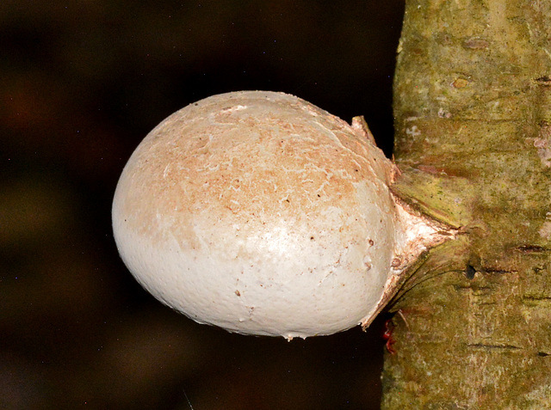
width of the fungus cap in scene	6.0 cm
depth at the fungus cap	15.9 cm
